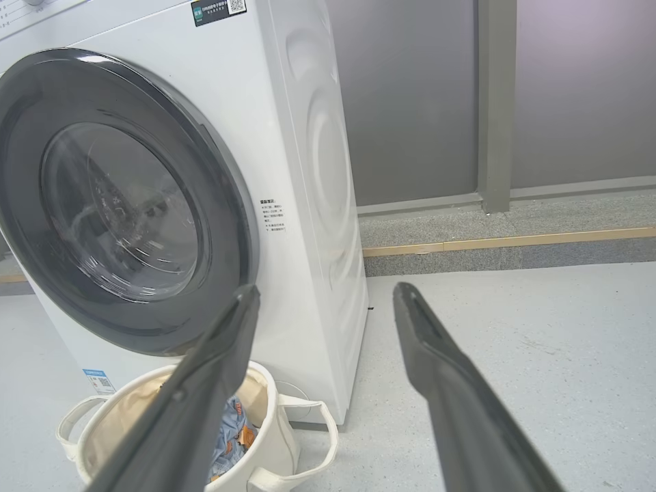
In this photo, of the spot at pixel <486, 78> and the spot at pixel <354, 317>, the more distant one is the spot at pixel <486, 78>.
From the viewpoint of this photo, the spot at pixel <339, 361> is 63.4 cm away.
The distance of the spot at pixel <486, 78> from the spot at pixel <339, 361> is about 104.7 cm.
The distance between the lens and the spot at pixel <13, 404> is 92.5 cm.
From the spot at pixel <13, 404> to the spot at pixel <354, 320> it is 101.7 cm.
